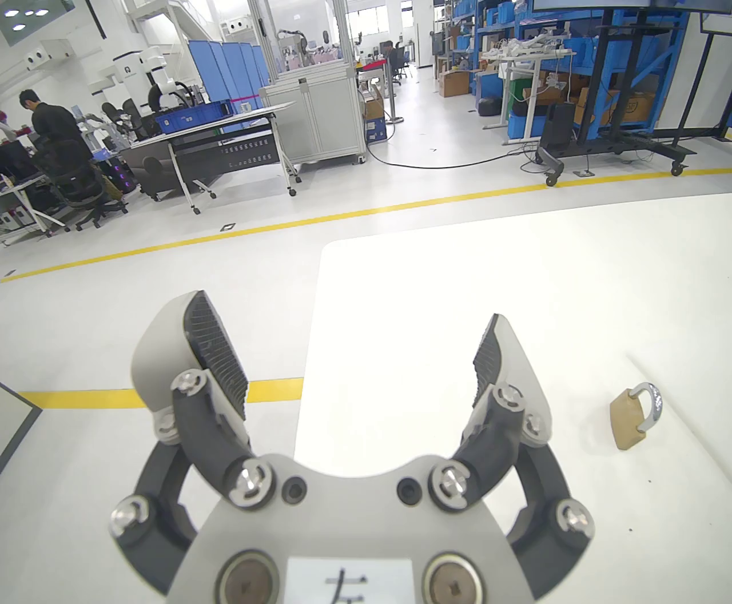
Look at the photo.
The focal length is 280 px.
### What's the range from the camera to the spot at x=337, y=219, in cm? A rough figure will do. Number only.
206

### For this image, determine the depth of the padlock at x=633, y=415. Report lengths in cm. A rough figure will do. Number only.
22

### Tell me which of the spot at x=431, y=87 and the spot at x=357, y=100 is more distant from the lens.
spot at x=431, y=87

